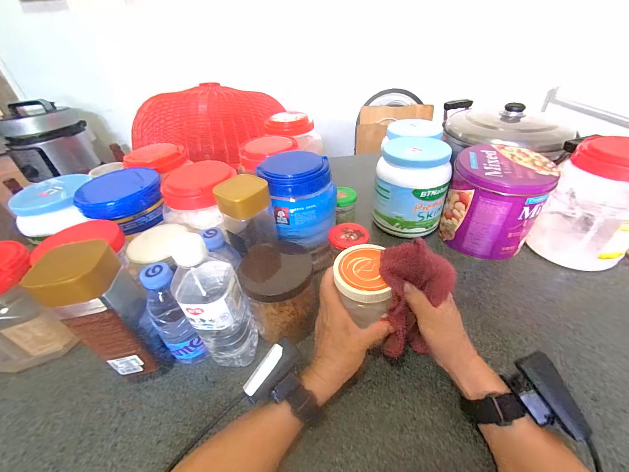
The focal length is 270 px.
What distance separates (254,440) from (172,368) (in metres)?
0.189

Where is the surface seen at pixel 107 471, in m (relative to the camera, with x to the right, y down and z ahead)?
(-0.228, 0.259, 0.302)

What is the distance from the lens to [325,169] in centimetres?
43.8

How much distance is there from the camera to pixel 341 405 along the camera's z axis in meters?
0.339

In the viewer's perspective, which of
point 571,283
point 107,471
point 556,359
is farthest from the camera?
point 571,283

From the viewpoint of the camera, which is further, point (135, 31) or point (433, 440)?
point (135, 31)

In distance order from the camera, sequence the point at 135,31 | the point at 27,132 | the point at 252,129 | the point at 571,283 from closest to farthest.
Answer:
the point at 571,283 < the point at 252,129 < the point at 27,132 < the point at 135,31

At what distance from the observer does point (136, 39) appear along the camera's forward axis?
1155mm

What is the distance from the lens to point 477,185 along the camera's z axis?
45.3 centimetres

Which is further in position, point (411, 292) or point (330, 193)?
point (330, 193)

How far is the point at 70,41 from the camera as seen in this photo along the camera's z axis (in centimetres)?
110.4

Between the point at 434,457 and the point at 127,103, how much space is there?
1644mm

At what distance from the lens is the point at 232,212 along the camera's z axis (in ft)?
1.242

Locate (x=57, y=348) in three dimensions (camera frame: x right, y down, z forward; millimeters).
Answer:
(-375, 164, 399)

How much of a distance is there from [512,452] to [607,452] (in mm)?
122

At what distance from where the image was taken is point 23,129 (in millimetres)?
950

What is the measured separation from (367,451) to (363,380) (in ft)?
0.244

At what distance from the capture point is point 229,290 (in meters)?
0.304

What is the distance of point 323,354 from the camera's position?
325mm

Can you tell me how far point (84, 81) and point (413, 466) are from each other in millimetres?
1676

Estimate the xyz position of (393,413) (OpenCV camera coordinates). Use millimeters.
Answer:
(95, 211, 327)

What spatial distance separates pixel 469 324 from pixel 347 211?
28.7 centimetres

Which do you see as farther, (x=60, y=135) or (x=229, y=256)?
(x=60, y=135)
